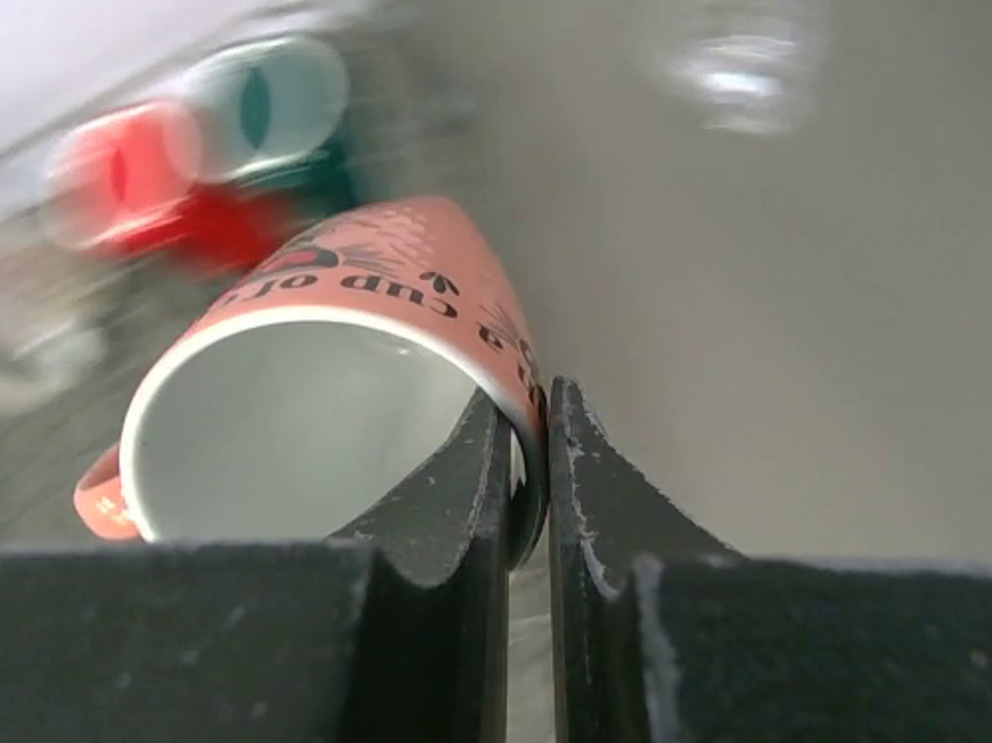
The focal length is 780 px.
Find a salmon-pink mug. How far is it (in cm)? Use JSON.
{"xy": [327, 376], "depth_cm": 16.8}
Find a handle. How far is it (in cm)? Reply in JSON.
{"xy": [98, 495], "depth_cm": 15.4}
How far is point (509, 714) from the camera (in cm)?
6.5
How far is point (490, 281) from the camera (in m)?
0.16
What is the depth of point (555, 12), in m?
0.45
